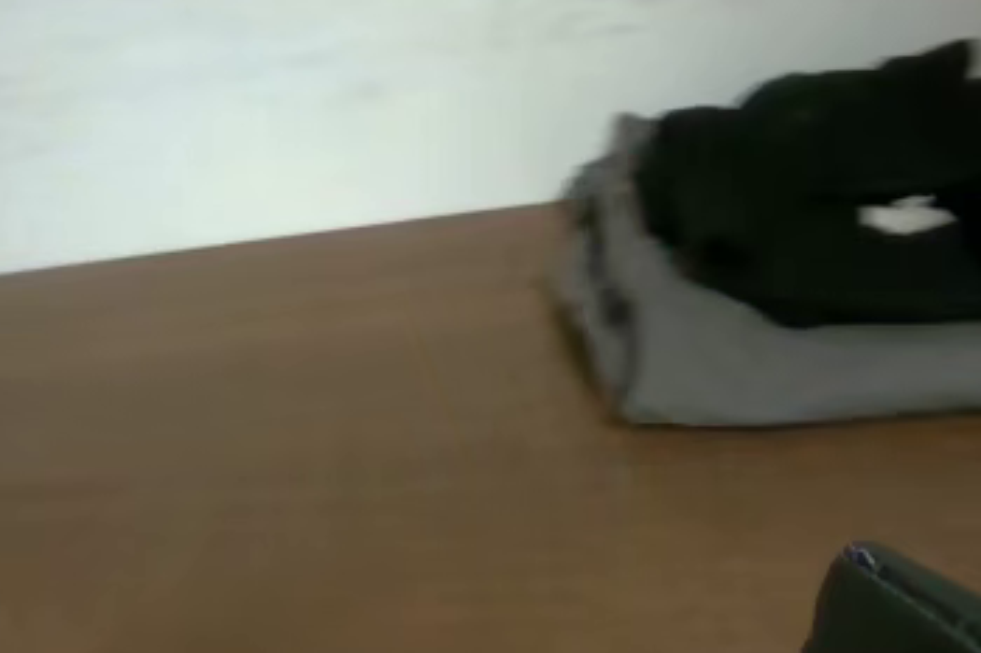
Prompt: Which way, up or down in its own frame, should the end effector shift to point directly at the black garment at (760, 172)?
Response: down

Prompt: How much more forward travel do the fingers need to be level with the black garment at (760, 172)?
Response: 14.1 in

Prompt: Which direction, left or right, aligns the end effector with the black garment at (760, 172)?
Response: right

